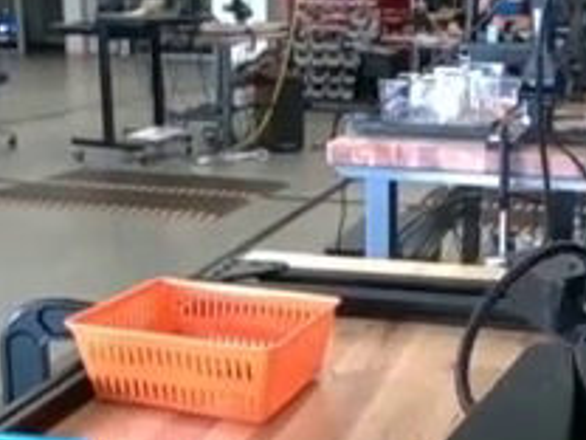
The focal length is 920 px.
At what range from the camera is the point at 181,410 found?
63.3 cm

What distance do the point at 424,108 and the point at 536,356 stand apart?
2.06m

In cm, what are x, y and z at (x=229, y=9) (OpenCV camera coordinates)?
(-31.4, -113.1, 513.4)

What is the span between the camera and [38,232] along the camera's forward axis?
4.43 meters

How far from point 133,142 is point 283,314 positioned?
192.75 inches

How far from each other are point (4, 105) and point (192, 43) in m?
1.27

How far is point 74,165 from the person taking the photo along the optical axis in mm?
5720

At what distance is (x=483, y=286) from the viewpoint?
0.83m

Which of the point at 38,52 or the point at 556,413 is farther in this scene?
the point at 38,52

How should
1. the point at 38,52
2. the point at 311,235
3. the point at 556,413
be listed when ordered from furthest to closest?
the point at 38,52, the point at 311,235, the point at 556,413

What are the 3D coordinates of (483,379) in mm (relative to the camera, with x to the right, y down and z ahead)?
(139, 117, 658)

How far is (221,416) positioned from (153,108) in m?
4.95

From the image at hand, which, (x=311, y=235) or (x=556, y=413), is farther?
(x=311, y=235)

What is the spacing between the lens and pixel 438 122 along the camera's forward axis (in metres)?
1.96

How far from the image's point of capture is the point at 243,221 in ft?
14.39

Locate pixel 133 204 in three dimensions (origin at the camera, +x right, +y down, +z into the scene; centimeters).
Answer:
(-75.1, -7.5, 480.0)

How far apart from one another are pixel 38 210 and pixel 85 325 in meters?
4.32

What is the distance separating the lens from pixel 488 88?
2138 mm

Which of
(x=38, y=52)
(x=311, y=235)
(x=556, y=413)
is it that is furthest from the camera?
(x=38, y=52)

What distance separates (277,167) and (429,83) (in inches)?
125.02

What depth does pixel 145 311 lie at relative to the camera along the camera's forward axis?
27.83 inches

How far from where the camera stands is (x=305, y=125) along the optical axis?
5264mm
